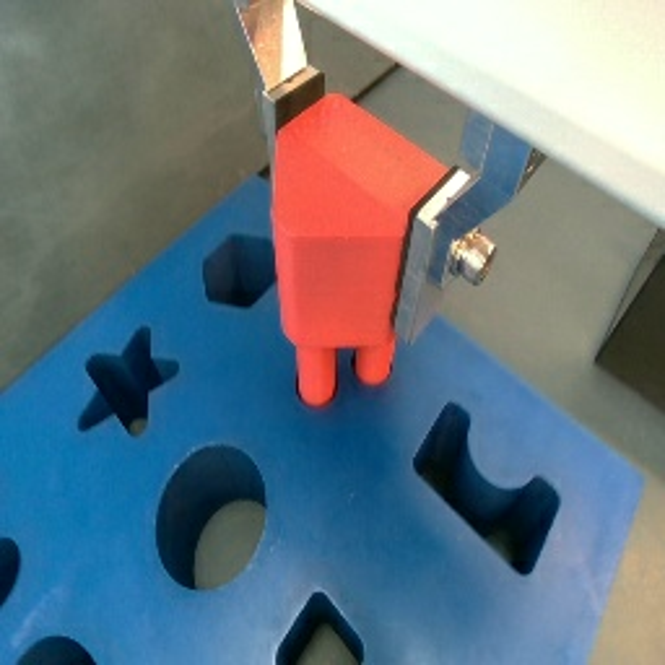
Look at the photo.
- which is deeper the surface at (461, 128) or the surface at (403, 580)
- Between the surface at (403, 580) and the surface at (461, 128), the one that lies farther from the camera is the surface at (461, 128).
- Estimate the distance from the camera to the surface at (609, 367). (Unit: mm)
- Relative to the camera, the surface at (609, 367) sits at a depth of 239 millimetres.
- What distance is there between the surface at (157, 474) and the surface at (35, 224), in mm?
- Between the surface at (157, 474) and the surface at (35, 224), the distance is 164 millimetres.
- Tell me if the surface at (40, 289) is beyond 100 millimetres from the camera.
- yes
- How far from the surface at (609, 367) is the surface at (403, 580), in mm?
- A straight line from the surface at (403, 580) to the surface at (609, 367) would be 176 millimetres long.
